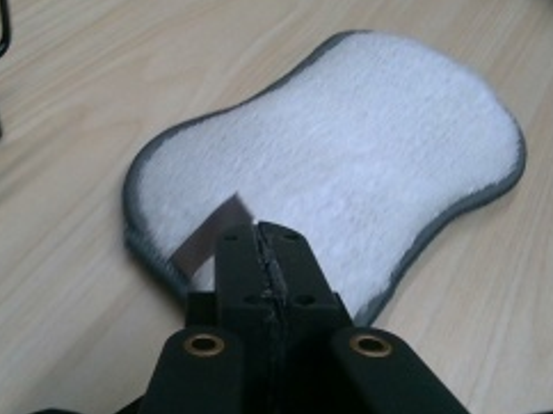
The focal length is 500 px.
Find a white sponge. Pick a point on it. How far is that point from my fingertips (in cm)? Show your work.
Where the fingertips would meet: pixel (257, 259), depth ≈ 11.2 cm
White sponge: pixel (375, 145), depth ≈ 19.3 cm
Forward = object depth − fingertip depth = 19.3 − 11.2 = 8.1 cm
Right of the fingertips ≈ 5.4 cm
Down from the fingertips ≈ -4.0 cm
Distance = √(forward² + right² + down²) = √(8.1² + 5.4² + (-4.0)²) = 10.5 cm
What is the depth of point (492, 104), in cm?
21.7
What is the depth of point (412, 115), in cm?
20.4
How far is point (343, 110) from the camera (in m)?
0.201
